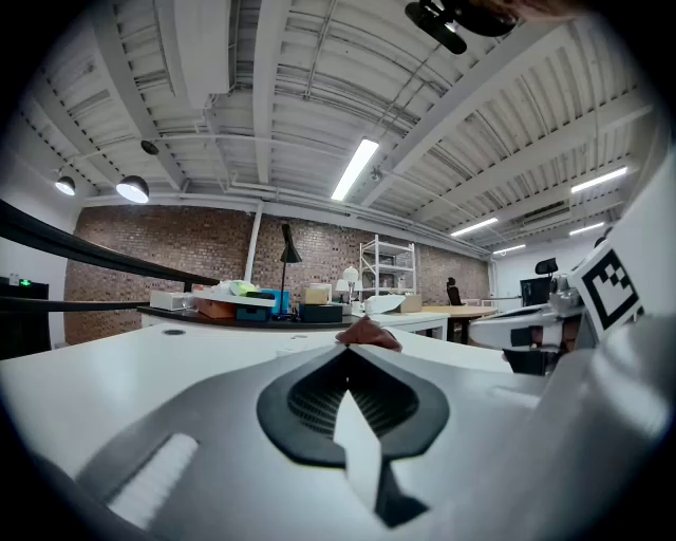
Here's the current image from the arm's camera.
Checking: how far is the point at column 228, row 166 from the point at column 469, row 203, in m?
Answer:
4.938
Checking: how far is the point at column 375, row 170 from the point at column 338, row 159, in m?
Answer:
0.738
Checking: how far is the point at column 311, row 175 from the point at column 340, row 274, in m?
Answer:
1.931
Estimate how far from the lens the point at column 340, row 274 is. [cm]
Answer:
314.2
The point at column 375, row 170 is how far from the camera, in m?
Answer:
1.919
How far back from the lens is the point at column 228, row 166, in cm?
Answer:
208.8
